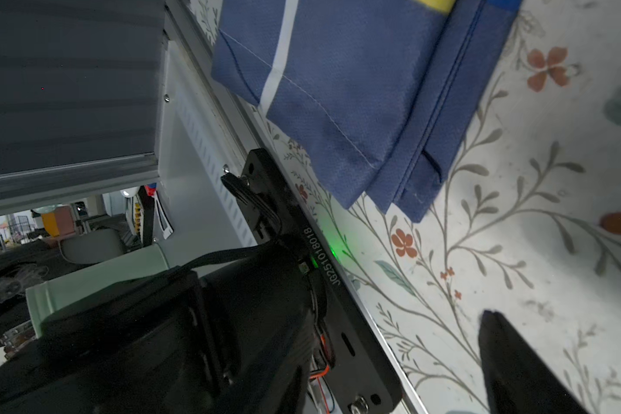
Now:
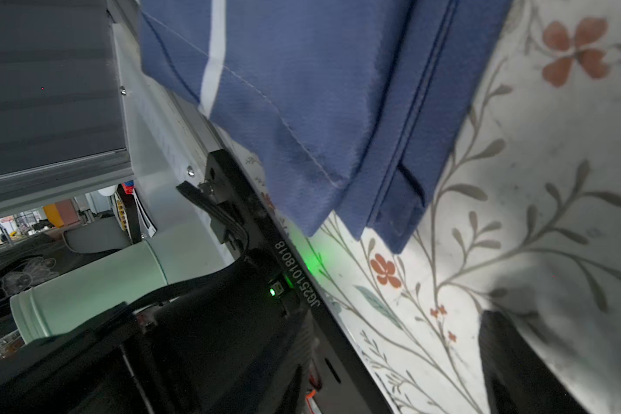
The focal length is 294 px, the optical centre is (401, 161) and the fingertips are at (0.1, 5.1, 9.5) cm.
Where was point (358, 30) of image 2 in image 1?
[402, 49]
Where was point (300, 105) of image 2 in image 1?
[346, 106]
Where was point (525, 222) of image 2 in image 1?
[516, 189]
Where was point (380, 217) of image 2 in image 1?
[404, 193]
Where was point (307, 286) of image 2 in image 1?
[329, 267]
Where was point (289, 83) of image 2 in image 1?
[339, 88]
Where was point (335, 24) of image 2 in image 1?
[385, 45]
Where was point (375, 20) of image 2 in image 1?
[416, 43]
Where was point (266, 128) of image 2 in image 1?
[314, 123]
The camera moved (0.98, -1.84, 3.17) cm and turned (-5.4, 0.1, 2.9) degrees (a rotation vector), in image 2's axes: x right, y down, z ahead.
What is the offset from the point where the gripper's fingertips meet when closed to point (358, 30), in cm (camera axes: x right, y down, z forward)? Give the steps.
Match in image 1: (402, 49)
Lens distortion: small
Without the rotation = (402, 49) rotated by (5.4, -0.1, -2.9) degrees = (395, 16)
Shift in x = 395 − 358 = 37 px
Pixels from centre = 395 − 401 = -6 px
Depth = (focal length × move right − pixels from centre × move ahead) ÷ shift = (294 × 0.98 − (-6) × 3.17) ÷ 37 = (288.12 − (-19.02)) ÷ 37 = 307.14 ÷ 37 = 8.3 cm
Right of the camera ≈ -1.2 cm
Down from the camera ≈ -3.4 cm
From the fingertips = (right, down, depth) − fingertips = (-1.2, -3.4, 8.3) − (0.1, 5.1, 9.5) = (-1.3, -8.5, -1.2) cm
Would closing now pinch that exact spot? no
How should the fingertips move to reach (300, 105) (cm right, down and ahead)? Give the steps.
Match in image 1: (346, 106)
Lens distortion: small
Without the rotation = (346, 106) rotated by (5.4, -0.1, -2.9) degrees = (341, 80)
Shift in x = 341 − 300 = 41 px
Pixels from centre = 341 − 401 = -60 px
Depth = (focal length × move right − pixels from centre × move ahead) ÷ shift = (294 × 0.98 − (-60) × 3.17) ÷ 41 = (288.12 − (-190.2)) ÷ 41 = 478.32 ÷ 41 = 11.7 cm
Right of the camera = (x − centre x) × depth ÷ focal length = (300 − 401) × 11.7 ÷ 294 = -4.0 cm
Down from the camera = (y − centre y) × depth ÷ focal length = (105 − 161) × 11.7 ÷ 294 = -2.2 cm
From the fingertips = (right, down, depth) − fingertips = (-4.0, -2.2, 11.7) − (0.1, 5.1, 9.5) = (-4.1, -7.3, 2.2) cm
Would closing now pinch that exact spot? no
